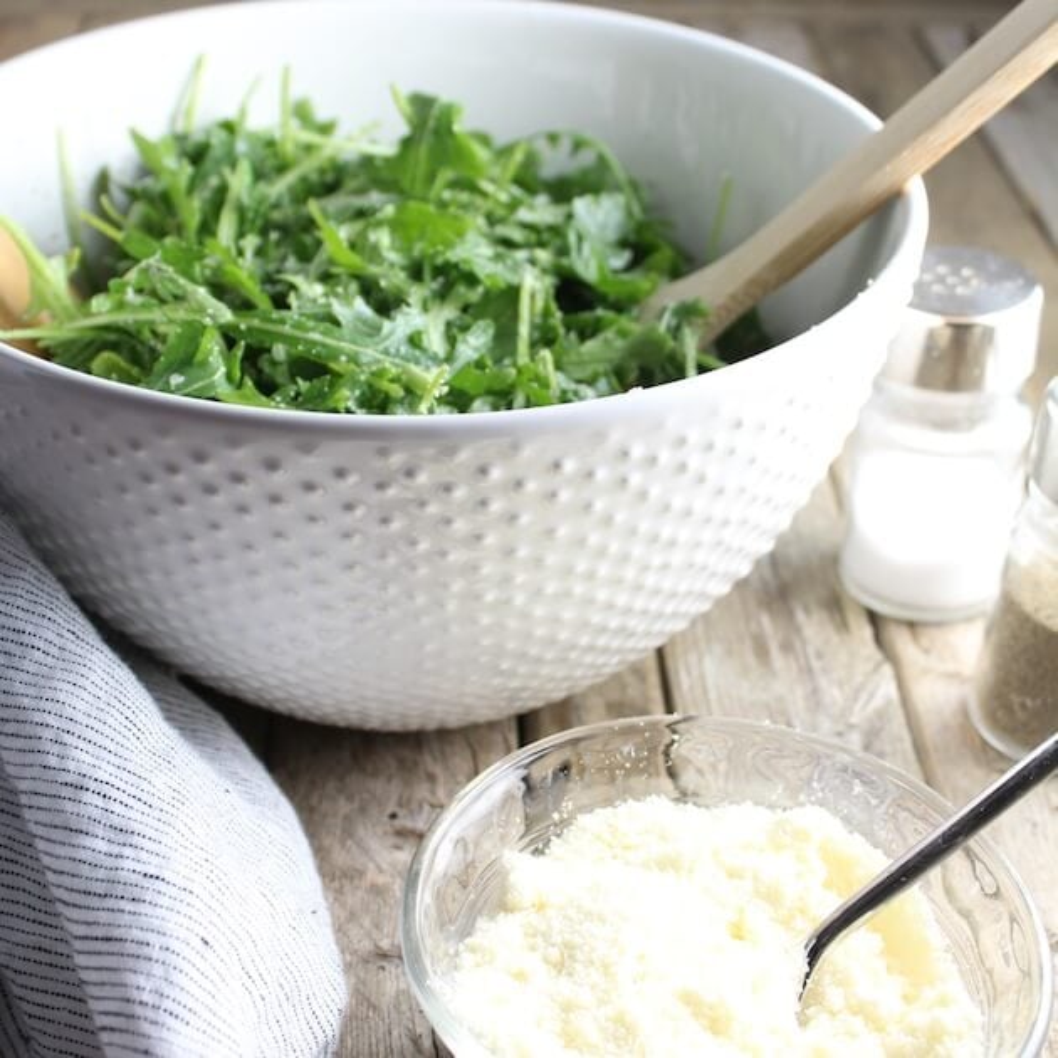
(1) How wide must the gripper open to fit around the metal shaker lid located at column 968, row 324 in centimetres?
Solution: 3.9cm
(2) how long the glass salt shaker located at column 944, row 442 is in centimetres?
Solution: 9.2cm
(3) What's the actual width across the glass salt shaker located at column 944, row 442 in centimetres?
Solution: 4.1cm
